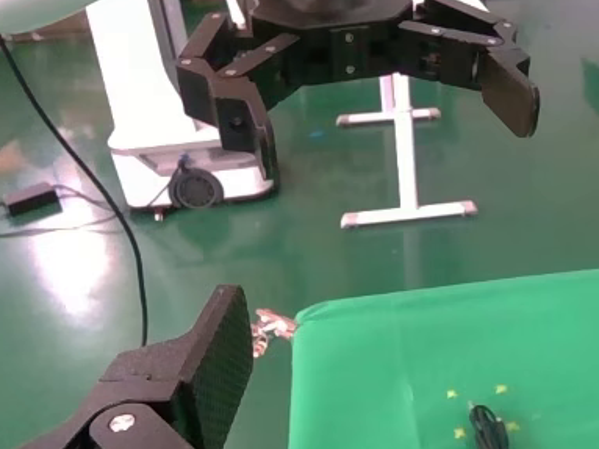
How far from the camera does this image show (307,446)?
2.414 ft

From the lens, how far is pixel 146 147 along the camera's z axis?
218.0 cm

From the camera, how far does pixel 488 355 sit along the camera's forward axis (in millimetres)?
817

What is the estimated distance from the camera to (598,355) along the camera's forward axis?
0.789 metres

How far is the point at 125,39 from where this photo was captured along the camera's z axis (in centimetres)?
207.2

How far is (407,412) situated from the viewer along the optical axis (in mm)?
757

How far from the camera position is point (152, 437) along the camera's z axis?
0.328 feet

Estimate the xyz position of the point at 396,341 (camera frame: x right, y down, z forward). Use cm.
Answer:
(12.5, 15.1, 86.6)

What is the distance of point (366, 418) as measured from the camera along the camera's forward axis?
75.7 cm

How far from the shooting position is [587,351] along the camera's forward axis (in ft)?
2.620
